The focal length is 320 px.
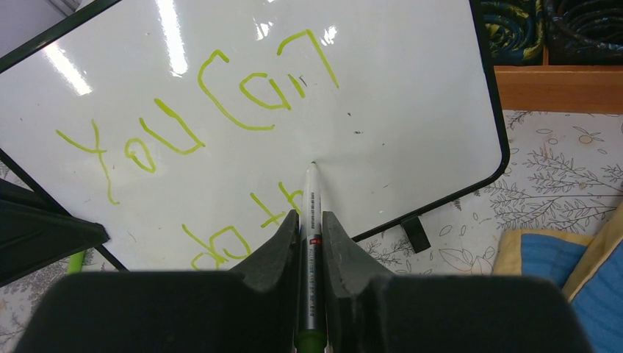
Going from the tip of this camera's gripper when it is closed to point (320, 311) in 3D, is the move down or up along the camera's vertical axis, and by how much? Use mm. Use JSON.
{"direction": "down", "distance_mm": 22}

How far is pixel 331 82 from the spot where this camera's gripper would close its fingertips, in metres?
0.091

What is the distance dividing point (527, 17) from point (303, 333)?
0.306m

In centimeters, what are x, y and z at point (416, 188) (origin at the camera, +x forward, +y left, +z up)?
(23.4, -7.5, -0.6)

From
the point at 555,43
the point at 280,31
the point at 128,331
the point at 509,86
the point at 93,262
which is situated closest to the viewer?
the point at 128,331

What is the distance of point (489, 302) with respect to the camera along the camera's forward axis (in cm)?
3.2

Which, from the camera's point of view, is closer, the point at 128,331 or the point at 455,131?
the point at 128,331

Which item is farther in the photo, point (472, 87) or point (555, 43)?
point (555, 43)

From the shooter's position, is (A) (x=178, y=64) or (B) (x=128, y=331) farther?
(A) (x=178, y=64)

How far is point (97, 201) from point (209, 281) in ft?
0.769

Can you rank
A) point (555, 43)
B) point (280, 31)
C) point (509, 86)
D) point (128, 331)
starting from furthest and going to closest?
point (509, 86) > point (555, 43) > point (280, 31) > point (128, 331)

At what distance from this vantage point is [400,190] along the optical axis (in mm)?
233

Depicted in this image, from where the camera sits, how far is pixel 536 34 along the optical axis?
25.1 cm

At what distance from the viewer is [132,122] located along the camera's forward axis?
7.73 inches

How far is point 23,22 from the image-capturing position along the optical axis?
23.44 inches

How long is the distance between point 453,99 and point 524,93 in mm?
103

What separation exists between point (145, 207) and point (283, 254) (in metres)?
0.174

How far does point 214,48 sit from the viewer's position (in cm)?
18.0

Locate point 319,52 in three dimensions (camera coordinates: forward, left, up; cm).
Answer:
(18.6, -0.3, 7.5)

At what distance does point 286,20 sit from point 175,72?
2.80 inches

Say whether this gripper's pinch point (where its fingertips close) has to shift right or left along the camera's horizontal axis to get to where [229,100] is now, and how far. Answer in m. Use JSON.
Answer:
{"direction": "left", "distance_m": 0.052}

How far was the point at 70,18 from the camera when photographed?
0.166 m

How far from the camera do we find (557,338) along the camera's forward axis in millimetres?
30

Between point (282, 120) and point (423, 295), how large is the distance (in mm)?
181

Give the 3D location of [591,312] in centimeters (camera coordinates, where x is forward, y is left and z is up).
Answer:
(19.0, -16.7, -8.0)

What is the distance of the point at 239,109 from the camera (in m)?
0.198

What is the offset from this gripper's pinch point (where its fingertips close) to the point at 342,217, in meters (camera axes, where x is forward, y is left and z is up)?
(0.090, -0.022, -0.010)
